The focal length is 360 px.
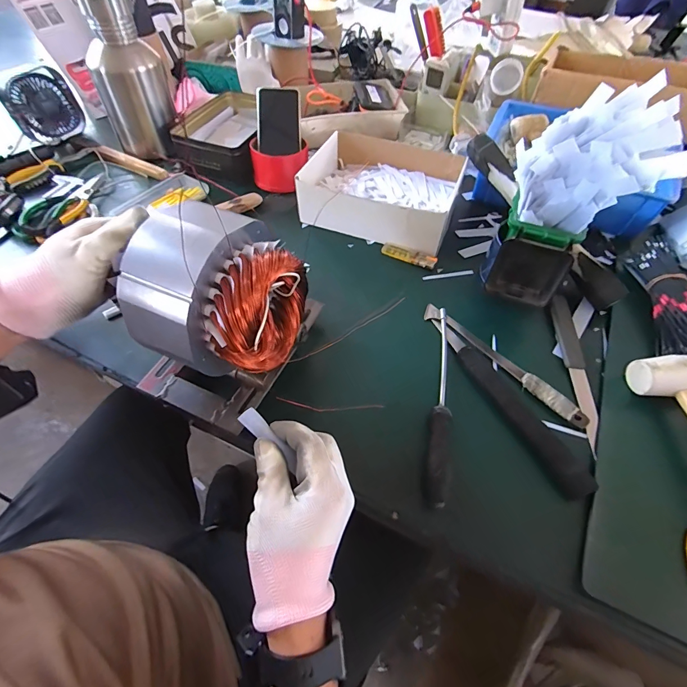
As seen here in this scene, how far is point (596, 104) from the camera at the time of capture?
38.3cm

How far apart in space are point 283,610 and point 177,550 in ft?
0.899

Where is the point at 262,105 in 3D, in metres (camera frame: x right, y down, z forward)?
(-0.147, -0.434, 0.654)

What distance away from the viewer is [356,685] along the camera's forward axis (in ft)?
1.414

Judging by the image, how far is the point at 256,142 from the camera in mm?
650

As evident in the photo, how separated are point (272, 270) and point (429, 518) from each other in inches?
10.96

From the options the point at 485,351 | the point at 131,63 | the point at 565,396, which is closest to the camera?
the point at 565,396

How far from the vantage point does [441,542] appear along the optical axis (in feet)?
1.136

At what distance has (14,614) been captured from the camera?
0.242m

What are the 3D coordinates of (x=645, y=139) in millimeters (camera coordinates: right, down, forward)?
(302, -204, 358)

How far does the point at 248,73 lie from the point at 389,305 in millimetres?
734

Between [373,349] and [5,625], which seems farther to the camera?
[373,349]

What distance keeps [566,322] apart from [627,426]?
145 millimetres

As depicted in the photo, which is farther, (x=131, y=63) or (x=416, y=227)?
(x=131, y=63)

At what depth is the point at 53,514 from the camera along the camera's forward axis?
45.0 cm

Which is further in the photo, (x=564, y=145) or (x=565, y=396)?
(x=565, y=396)

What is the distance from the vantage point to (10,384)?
303 mm

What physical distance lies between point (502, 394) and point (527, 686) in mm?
592

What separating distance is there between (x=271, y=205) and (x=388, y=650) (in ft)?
3.464

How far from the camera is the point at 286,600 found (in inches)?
9.22

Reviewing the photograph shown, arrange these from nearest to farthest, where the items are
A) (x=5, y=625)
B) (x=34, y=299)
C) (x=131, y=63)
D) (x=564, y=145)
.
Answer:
(x=5, y=625)
(x=34, y=299)
(x=564, y=145)
(x=131, y=63)

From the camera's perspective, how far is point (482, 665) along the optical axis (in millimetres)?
611

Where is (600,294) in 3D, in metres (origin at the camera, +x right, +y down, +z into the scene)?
(0.351, -0.066, 0.488)
